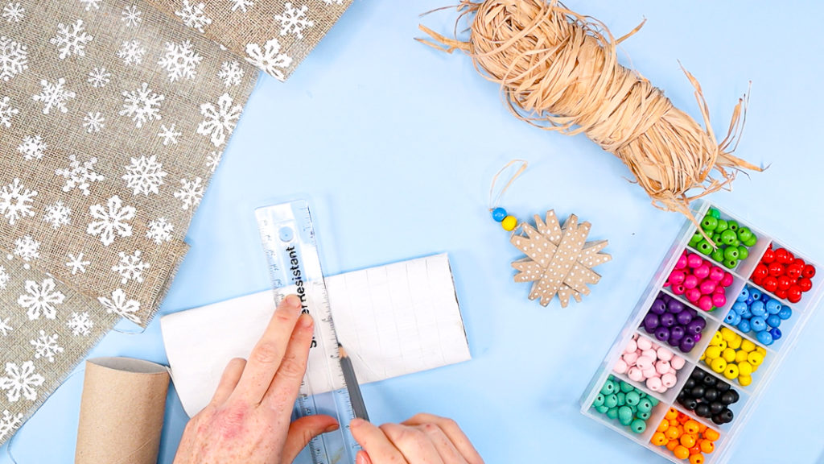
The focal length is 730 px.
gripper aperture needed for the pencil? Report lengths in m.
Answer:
0.007
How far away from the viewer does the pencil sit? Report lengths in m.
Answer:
0.424
